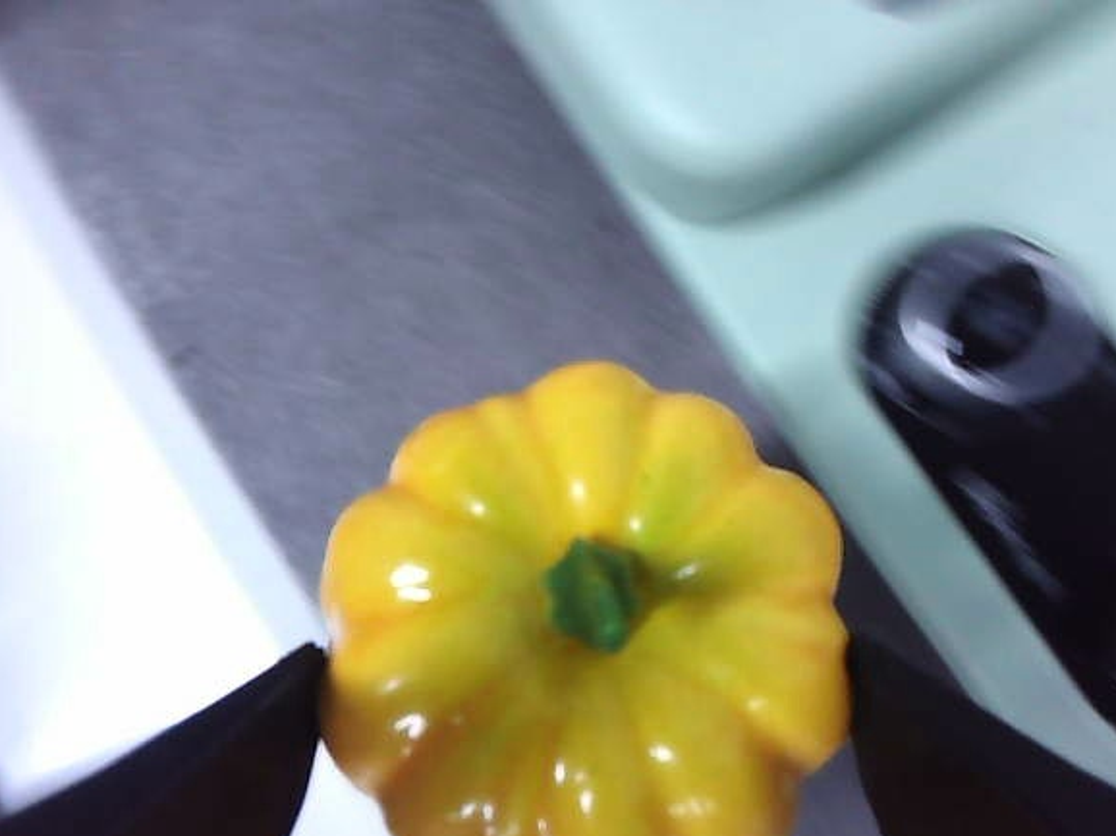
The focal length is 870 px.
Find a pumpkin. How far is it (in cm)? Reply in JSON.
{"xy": [587, 628], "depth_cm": 10.2}
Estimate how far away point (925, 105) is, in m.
0.185
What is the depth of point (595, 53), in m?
0.182
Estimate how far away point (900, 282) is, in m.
0.190
